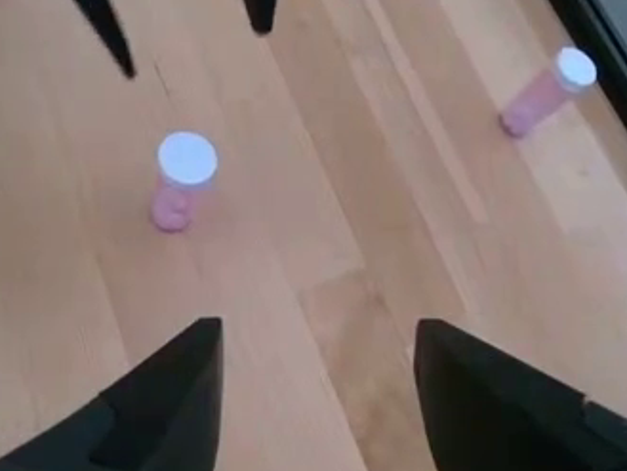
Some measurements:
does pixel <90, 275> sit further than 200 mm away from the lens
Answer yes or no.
yes
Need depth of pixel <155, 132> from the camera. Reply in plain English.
The z-distance from the camera to pixel <155, 132> is 340 mm.
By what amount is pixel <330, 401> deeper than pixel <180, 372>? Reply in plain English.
How much farther pixel <330, 401> is than pixel <180, 372> from the camera: 227 mm.
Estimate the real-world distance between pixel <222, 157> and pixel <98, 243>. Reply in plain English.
Pixel <222, 157> and pixel <98, 243> are 86 mm apart.
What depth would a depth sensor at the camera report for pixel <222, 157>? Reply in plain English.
From the lens, pixel <222, 157> is about 348 mm away.
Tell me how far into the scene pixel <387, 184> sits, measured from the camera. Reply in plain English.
In camera coordinates, pixel <387, 184> has a depth of 379 mm.
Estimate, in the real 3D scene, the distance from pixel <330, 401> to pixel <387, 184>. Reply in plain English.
Measured in 3D, the distance from pixel <330, 401> to pixel <387, 184> is 137 mm.
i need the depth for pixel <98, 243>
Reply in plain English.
The estimated depth of pixel <98, 243> from the camera is 304 mm.
